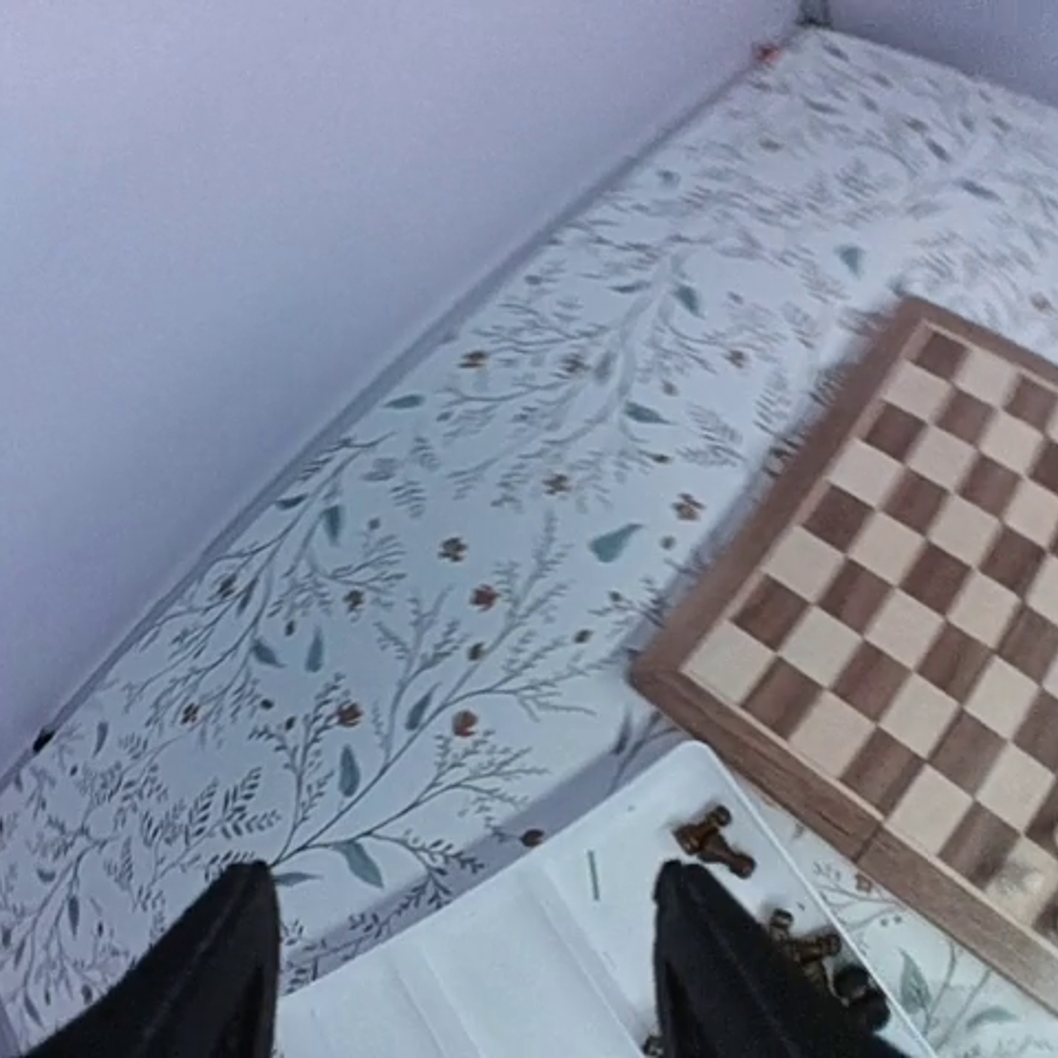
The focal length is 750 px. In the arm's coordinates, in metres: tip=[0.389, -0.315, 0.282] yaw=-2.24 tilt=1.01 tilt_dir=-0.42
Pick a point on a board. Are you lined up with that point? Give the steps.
Board: pixel (907, 640)
Where the gripper would land if lowered vertically: (674, 897)
Error right in the image ≈ 0.124 m
Error up in the image ≈ 0.102 m
Image right, in the arm's axes = (cos(yaw), sin(yaw)) = (cos(-2.24), sin(-2.24)) = (-0.620, -0.784)
Image up, in the arm's axes = (-sin(yaw), cos(yaw)) = (0.784, -0.620)
Move = error right × image right + error up × image up = 0.124 × (-0.620, -0.784) + 0.102 × (0.784, -0.620) = (0.003, -0.160) m
Goal = tip + move = (0.389, -0.315) + (0.003, -0.160) = (0.392, -0.475) m
Distance to move = √(0.003² + (-0.160)²) = 0.160 m
Lined up (within 0.02 m)? 0.160 ≥ 0.02, so no
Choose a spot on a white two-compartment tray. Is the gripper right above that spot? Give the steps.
White two-compartment tray: pixel (536, 964)
Where the gripper would land if lowered vertically: (674, 897)
Error right in the image ≈ -0.069 m
Error up in the image ≈ -0.030 m
Image right, in the arm's axes = (cos(yaw), sin(yaw)) = (cos(-2.24), sin(-2.24)) = (-0.620, -0.784)
Image up, in the arm's axes = (-sin(yaw), cos(yaw)) = (0.784, -0.620)
Move = error right × image right + error up × image up = -0.069 × (-0.620, -0.784) + (-0.030) × (0.784, -0.620) = (0.019, 0.073) m
Goal = tip + move = (0.389, -0.315) + (0.019, 0.073) = (0.408, -0.242) m
Distance to move = √(0.019² + 0.073²) = 0.075 m
Lined up (within 0.02 m)? 0.075 ≥ 0.02, so no
